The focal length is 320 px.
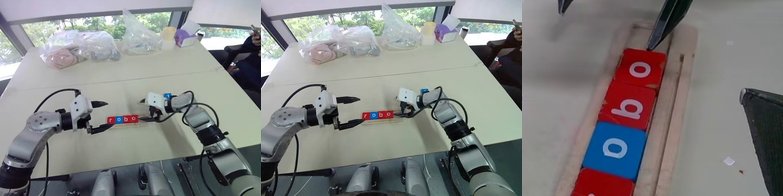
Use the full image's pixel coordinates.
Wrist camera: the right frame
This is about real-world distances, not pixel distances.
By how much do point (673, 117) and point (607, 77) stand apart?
0.171ft

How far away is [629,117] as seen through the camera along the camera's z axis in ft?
0.64

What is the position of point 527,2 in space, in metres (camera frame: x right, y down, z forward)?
(-0.106, -0.081, 0.257)

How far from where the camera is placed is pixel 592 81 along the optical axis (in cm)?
21.4

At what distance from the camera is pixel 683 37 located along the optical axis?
0.786 ft

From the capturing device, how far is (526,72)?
0.21 m

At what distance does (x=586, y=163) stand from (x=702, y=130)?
71 millimetres

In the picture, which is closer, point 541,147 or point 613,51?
point 541,147

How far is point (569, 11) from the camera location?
0.25m

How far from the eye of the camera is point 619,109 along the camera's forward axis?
0.20 m

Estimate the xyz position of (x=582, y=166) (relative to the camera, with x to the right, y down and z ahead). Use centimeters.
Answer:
(-3.8, 3.8, 17.6)

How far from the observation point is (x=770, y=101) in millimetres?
92

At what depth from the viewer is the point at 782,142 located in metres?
0.09

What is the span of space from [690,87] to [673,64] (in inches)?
0.81

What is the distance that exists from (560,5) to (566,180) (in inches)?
5.10

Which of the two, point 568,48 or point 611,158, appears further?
point 568,48

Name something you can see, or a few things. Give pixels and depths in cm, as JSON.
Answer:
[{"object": "wooden tray", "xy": [683, 52], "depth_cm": 23.0}]
